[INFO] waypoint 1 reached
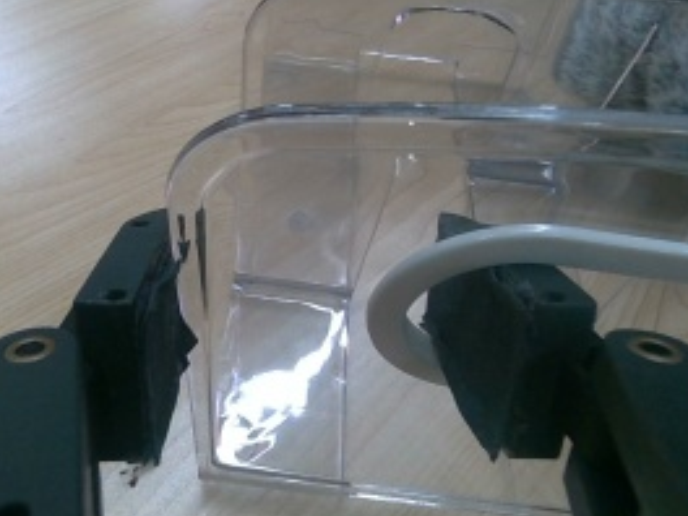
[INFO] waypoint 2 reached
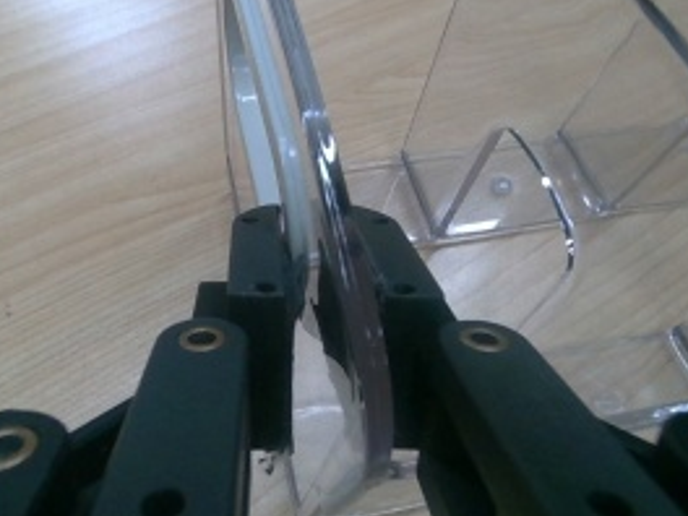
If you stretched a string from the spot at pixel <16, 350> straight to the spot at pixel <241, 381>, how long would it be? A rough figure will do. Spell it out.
seventeen centimetres
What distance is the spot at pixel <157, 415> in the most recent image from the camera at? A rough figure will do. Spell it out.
six centimetres
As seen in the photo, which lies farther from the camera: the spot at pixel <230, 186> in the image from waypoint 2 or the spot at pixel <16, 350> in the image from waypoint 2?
the spot at pixel <230, 186> in the image from waypoint 2
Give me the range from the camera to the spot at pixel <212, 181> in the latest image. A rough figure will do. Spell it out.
twenty-five centimetres
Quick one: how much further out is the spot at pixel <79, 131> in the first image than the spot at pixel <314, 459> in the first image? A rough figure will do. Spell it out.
eight centimetres
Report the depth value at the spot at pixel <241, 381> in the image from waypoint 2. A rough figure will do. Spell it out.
seven centimetres
